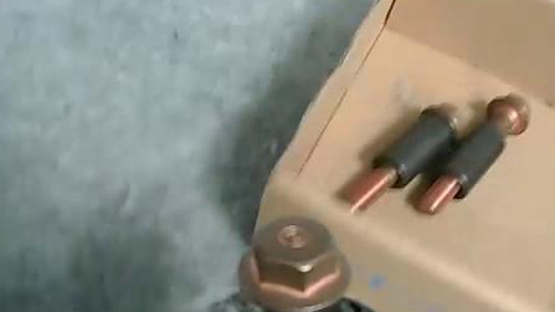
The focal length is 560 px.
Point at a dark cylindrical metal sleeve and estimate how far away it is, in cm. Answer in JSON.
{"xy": [431, 136], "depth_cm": 24.1}
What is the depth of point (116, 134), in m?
0.225
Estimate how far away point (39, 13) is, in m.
0.248
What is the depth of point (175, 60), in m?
0.252
